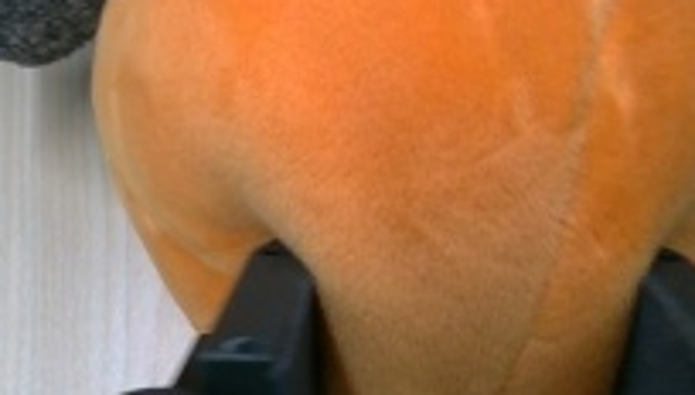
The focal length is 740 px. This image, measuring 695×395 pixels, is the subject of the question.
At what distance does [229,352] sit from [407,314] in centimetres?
2.2

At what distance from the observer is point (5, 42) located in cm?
20.5

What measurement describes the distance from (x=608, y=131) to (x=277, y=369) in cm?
4.3

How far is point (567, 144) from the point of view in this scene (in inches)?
3.13

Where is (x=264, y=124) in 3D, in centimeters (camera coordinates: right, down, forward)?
(-0.9, -0.8, 8.7)

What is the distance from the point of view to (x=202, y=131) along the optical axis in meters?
0.092

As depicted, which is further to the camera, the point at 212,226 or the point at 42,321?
the point at 42,321

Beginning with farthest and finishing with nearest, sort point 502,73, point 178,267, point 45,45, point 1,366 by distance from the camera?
point 45,45
point 1,366
point 178,267
point 502,73

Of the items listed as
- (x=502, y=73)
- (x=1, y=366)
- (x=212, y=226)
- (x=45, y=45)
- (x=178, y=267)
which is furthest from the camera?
(x=45, y=45)

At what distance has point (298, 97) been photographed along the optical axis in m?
0.085

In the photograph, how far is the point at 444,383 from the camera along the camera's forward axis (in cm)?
8.5

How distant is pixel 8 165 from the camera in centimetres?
22.1

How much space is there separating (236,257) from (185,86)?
1.03 inches

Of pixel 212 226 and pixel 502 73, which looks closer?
pixel 502 73

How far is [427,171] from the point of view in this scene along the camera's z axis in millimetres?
82

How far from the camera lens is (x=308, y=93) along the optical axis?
85 millimetres

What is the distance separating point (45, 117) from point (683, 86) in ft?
0.652

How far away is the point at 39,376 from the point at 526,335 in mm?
137

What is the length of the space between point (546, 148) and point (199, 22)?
4.4 centimetres

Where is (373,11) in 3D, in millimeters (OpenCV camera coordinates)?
(3, -21, 84)

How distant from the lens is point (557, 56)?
0.080 m

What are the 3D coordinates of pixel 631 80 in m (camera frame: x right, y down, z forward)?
(0.031, -0.013, 0.081)
